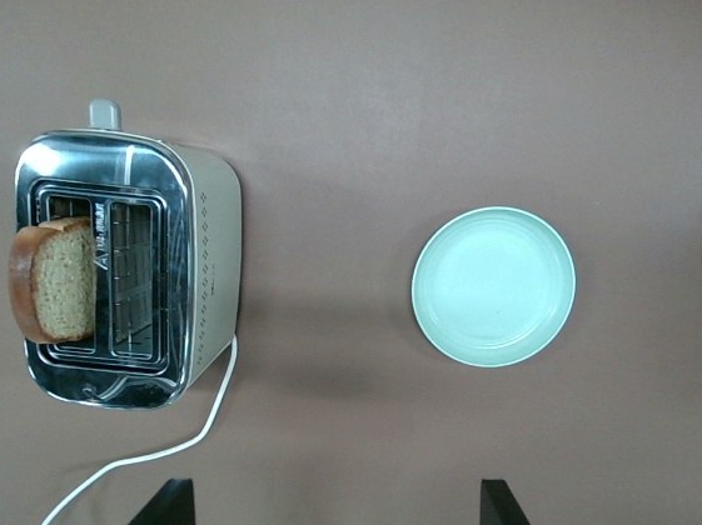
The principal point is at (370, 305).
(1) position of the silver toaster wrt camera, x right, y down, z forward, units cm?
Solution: (-17.7, -8.7, 41.1)
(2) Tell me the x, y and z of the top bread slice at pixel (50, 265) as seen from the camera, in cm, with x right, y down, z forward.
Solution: (-26.3, -3.3, 39.5)
